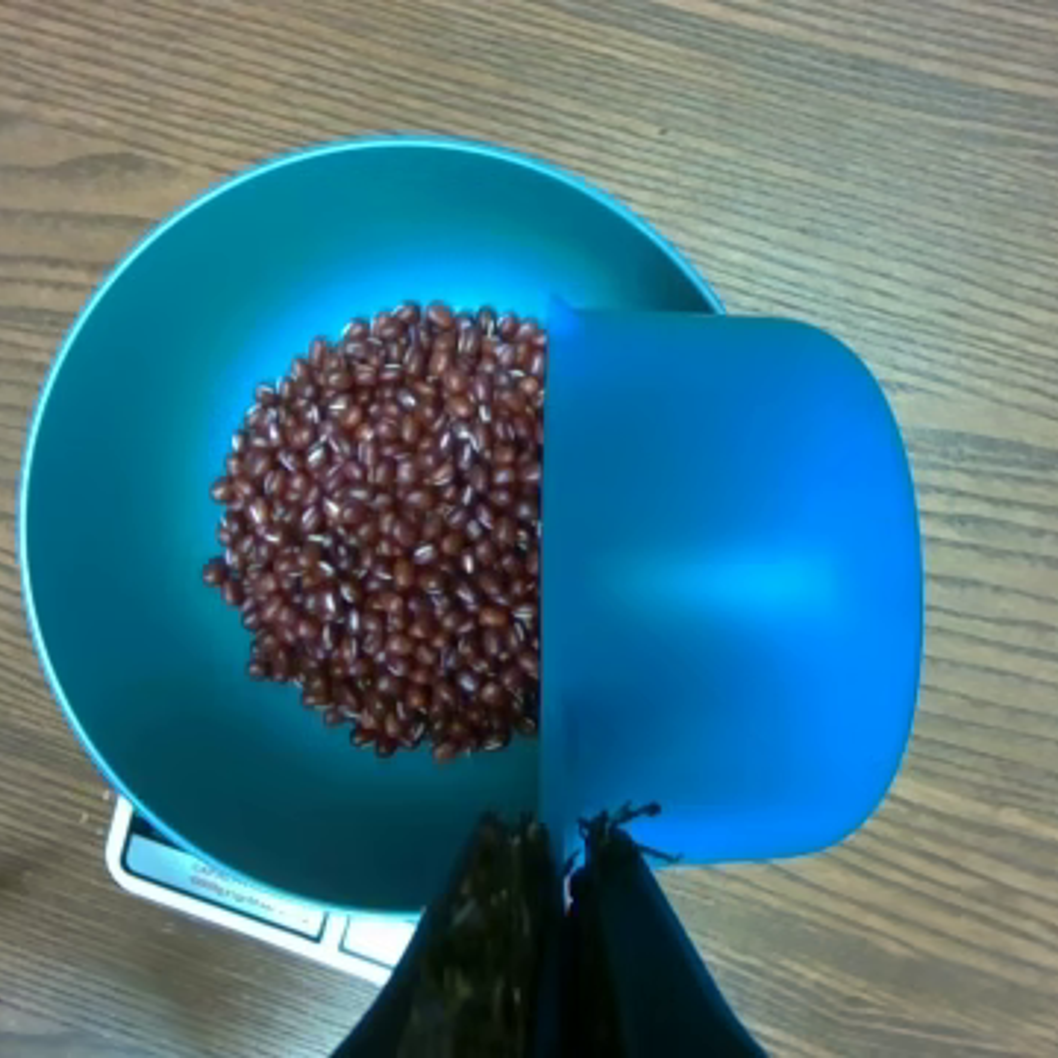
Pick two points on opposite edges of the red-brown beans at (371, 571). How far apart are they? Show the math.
Real span ≈ 11.6 cm
Opposite edges: (368, 749), (377, 317)
Span in pixels = sqrt((377 - 368)^2 + (749 - 317)^2) = 432 px
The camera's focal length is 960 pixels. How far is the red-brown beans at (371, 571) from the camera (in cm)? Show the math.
Depth = focal length * real span / span in pixels = 960 * 11.6 / 432 = 25.8 cm
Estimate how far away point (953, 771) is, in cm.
30.0
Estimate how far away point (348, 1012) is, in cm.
31.0
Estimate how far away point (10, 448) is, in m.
0.310
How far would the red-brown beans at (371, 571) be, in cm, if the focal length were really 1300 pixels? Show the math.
Depth = focal length * real span / span in pixels = 1300 * 11.6 / 432 = 34.9 cm
